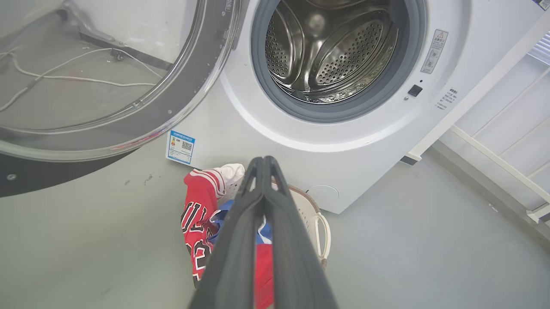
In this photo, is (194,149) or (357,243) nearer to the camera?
(194,149)

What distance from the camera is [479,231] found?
103.4cm

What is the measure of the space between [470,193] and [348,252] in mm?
1225

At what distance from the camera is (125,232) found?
19.14 inches

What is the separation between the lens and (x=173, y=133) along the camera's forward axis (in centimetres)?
57.4

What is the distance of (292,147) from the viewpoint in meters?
0.565

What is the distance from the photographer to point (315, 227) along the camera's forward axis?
52.7cm

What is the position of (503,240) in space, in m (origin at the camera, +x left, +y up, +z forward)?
(-1.243, -0.499, 1.048)

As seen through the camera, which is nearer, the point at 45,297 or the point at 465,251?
the point at 45,297

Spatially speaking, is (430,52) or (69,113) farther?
(430,52)

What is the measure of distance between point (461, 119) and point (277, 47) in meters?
1.563

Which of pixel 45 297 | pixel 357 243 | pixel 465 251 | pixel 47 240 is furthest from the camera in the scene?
pixel 465 251

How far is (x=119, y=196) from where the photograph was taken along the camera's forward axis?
54.1cm

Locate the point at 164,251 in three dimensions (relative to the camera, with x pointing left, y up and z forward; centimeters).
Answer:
(25.1, -24.1, 48.5)

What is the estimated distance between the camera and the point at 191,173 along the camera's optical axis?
492 mm

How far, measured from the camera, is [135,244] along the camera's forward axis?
0.476m

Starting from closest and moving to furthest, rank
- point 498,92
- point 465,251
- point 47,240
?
point 47,240 → point 465,251 → point 498,92

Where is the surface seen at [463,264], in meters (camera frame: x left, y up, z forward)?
(-0.788, -0.478, 0.819)

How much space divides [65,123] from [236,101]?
1.080 ft

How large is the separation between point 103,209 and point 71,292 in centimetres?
18.0

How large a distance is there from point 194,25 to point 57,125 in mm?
210

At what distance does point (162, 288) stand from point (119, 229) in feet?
0.568

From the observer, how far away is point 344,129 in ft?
1.768
